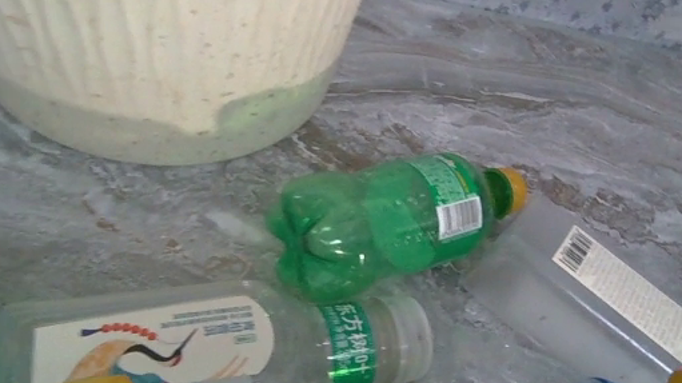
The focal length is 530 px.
Would the green bottle at <383, 218> make it through a 100 mm-wide passage?
A: No B: Yes
Answer:
B
